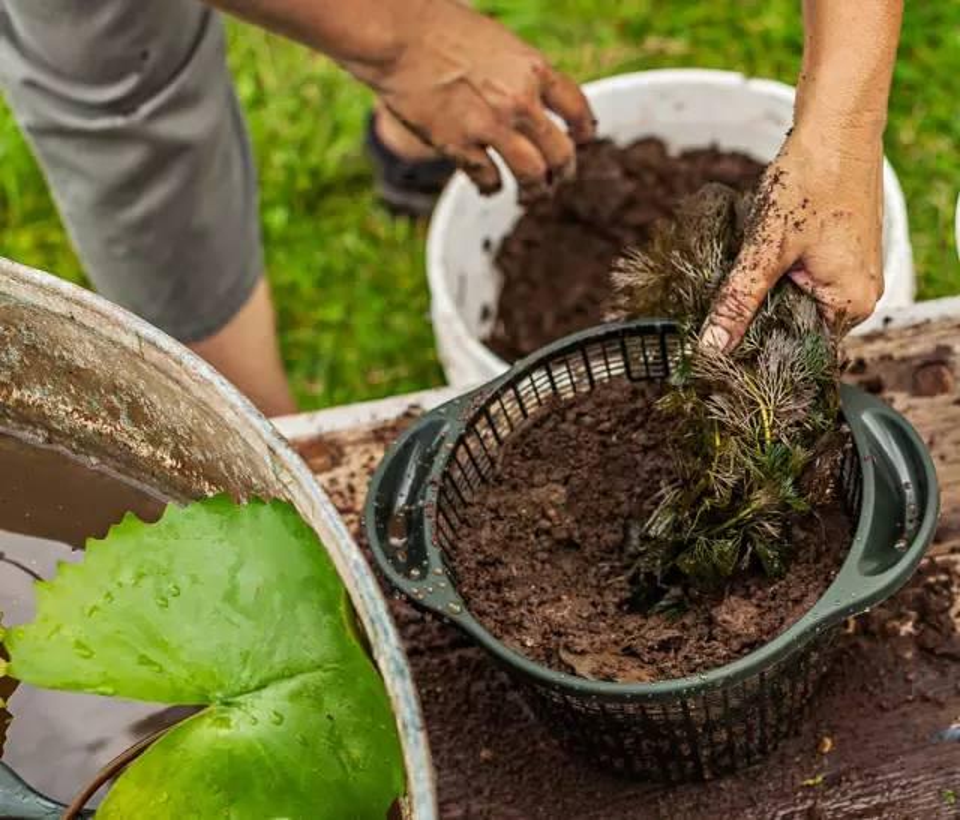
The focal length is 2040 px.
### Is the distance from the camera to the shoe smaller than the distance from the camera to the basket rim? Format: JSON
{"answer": false}

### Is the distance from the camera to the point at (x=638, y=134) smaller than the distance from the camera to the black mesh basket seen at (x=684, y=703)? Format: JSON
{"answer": false}

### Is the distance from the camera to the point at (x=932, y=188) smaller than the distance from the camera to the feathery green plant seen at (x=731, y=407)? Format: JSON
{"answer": false}

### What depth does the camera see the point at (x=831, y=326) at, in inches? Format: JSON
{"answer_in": 36.9}

